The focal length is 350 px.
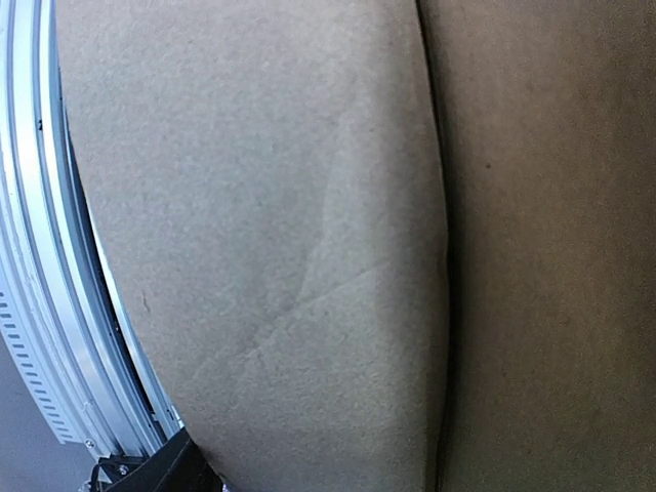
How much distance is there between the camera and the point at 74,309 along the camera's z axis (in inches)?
9.29

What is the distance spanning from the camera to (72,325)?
239mm

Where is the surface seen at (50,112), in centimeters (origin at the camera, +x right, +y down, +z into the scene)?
(-20.6, -9.8, 18.8)

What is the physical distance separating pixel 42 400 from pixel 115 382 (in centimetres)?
11.2

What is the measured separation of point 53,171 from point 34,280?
97 millimetres

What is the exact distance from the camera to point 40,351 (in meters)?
0.240

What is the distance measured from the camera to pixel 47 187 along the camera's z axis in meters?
0.205

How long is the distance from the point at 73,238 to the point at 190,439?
229 mm

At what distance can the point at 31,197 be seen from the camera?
0.203 m

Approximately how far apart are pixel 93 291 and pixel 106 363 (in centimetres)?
6.9

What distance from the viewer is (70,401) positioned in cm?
25.9

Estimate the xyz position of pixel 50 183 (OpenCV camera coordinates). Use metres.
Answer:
(-0.212, -0.046, 0.204)

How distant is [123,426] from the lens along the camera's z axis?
276mm

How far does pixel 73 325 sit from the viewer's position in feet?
0.783

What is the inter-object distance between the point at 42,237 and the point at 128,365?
0.444ft

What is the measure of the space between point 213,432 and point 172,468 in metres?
0.017

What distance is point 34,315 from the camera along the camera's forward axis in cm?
22.9

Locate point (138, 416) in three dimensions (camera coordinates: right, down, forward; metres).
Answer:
(-0.185, 0.168, 0.277)
